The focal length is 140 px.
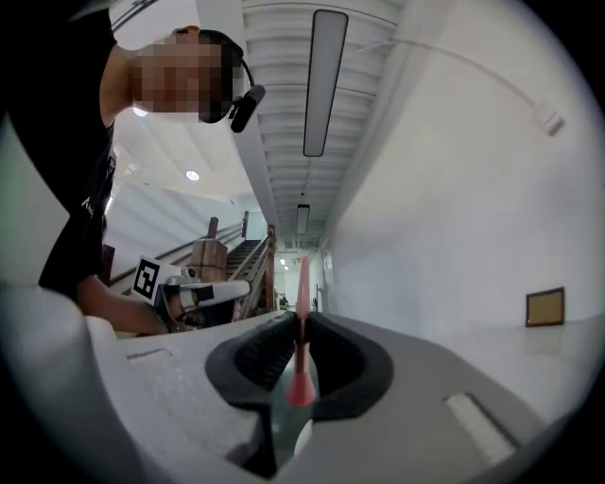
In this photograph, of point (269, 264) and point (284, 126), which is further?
point (269, 264)

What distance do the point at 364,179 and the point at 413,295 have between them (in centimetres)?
138.2

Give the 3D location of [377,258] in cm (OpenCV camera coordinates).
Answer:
(77.8, 17.9, 139.0)

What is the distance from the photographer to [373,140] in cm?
126.4

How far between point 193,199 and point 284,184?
2.177m

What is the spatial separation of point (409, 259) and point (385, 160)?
0.927 m

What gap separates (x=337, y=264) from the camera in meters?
2.958

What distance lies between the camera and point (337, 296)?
284.5 cm

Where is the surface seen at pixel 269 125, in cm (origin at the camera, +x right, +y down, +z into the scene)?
(-39.7, -138.4, 140.0)

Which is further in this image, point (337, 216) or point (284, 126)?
point (337, 216)

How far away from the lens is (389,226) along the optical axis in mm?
1174

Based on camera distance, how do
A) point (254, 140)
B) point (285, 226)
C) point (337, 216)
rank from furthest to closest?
1. point (285, 226)
2. point (337, 216)
3. point (254, 140)

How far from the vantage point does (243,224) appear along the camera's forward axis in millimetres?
5792

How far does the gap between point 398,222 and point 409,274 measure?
1.401ft

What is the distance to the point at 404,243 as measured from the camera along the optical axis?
3.237ft

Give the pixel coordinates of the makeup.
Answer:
(303, 284)

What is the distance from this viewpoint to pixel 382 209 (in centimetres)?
127.7

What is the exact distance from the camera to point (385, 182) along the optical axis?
118.6cm
